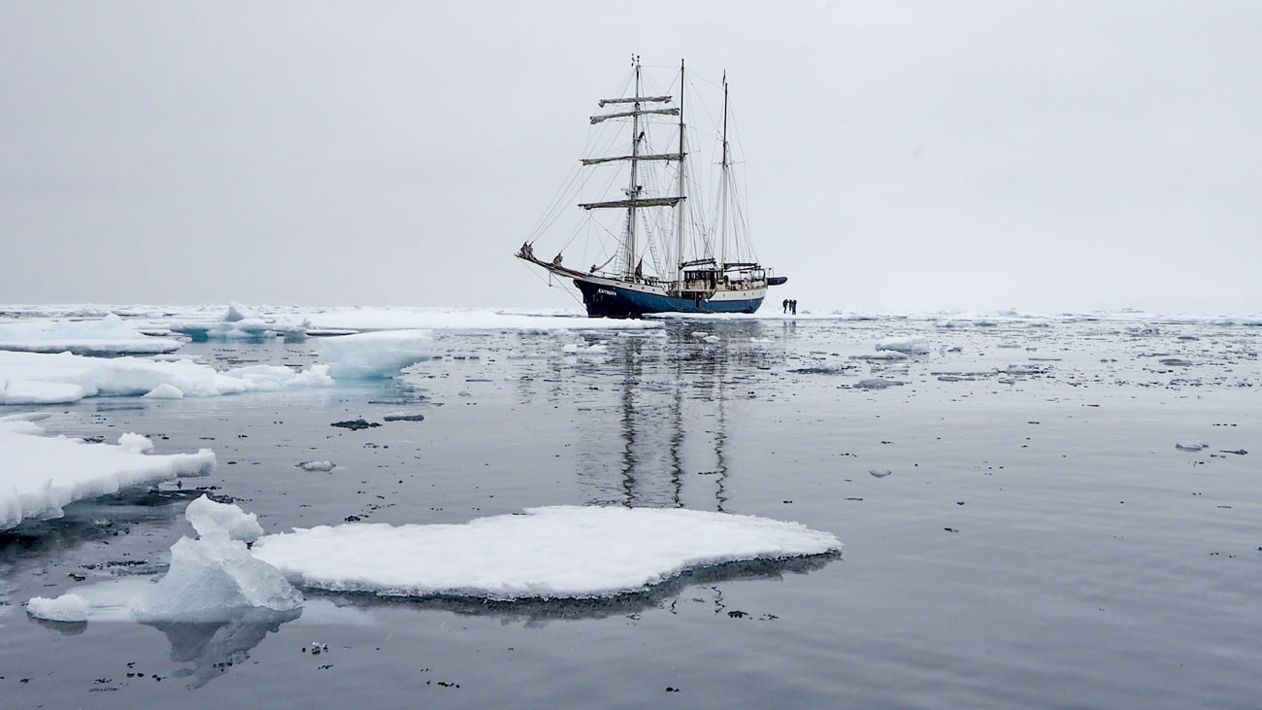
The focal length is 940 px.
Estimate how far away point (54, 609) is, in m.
5.602
